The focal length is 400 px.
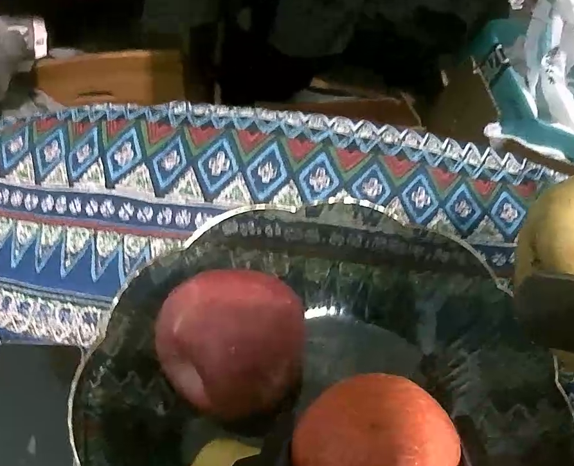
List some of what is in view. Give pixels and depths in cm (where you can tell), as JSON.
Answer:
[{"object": "red apple", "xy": [229, 339], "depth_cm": 15.6}, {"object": "dark patterned plate", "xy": [510, 328]}, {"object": "orange", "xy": [375, 455], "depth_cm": 7.5}, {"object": "cloth-covered bench", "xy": [52, 224], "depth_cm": 24.8}]

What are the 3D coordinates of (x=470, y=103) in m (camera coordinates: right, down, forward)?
(0.246, -0.197, 0.499)

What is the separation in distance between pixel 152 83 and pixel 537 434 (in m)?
0.731

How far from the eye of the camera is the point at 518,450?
151mm

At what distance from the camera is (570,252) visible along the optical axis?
0.075 meters

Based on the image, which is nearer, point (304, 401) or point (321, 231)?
point (304, 401)

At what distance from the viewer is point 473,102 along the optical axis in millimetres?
491

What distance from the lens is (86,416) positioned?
18.7cm

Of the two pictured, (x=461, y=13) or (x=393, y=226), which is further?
(x=461, y=13)

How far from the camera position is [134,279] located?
0.185 m

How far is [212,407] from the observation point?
16.1 cm

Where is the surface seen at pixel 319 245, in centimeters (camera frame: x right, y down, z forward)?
(2.0, 0.7, 23.6)

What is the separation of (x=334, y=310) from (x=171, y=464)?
0.131m

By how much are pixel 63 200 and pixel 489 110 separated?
0.478 meters

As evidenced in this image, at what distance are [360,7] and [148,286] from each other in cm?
41.0

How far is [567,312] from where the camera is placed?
0.226 feet

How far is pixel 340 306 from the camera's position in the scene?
232mm

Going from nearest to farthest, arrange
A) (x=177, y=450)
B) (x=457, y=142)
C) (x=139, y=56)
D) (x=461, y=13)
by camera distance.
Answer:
(x=177, y=450) → (x=457, y=142) → (x=461, y=13) → (x=139, y=56)
